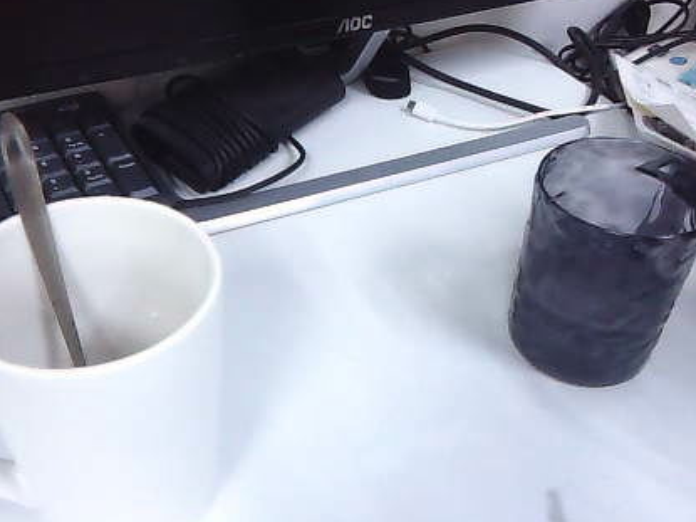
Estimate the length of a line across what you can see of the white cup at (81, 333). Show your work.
True size ≈ 12.2 cm
Edges: (14, 501), (135, 200)
Size in pixels = √((135 − 14)² + (501 − 200)²) = 324 px
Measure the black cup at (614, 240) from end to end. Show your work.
True size ≈ 11.9 cm
Edges: (586, 384), (634, 140)
Size in pixels = √((634 − 586)² + (384 − 140)²) = 249 px
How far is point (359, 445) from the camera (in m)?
0.347
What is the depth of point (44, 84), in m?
0.401
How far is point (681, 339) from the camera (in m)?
0.408
